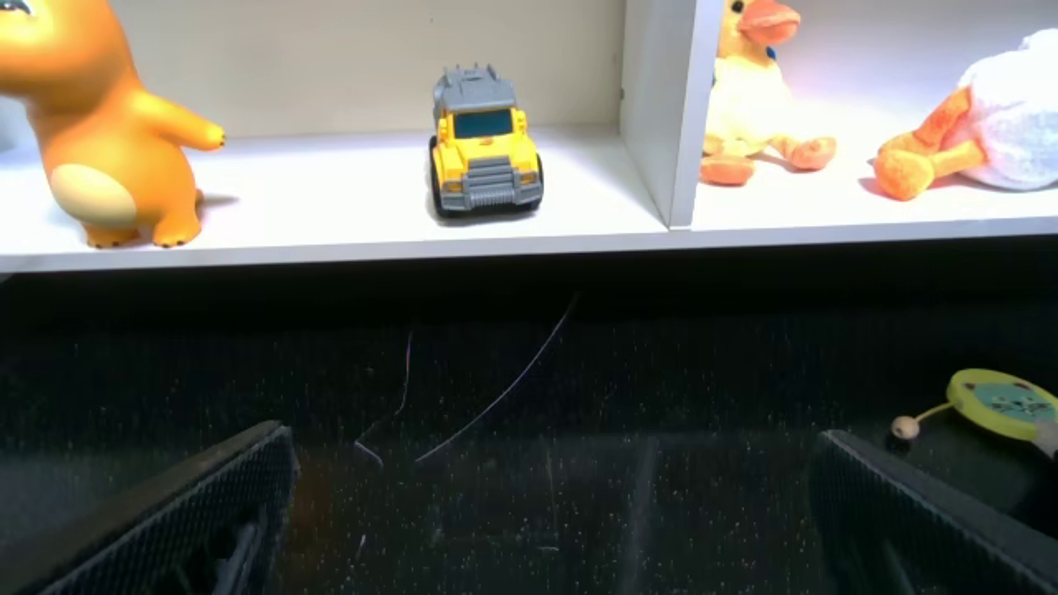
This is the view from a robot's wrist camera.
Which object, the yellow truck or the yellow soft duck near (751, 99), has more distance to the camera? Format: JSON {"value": "yellow soft duck"}
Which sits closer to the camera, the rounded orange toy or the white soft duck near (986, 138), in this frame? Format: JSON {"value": "rounded orange toy"}
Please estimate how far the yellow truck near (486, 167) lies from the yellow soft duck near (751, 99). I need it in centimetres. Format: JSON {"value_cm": 20.5}
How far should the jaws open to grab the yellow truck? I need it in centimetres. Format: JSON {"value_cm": 6.0}
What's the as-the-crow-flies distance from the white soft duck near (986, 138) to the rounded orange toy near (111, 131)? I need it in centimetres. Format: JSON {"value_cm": 51.5}
